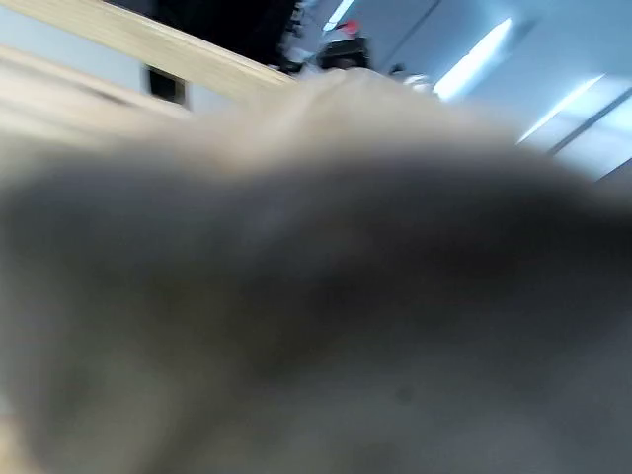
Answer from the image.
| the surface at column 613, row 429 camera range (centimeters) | 6.4 |
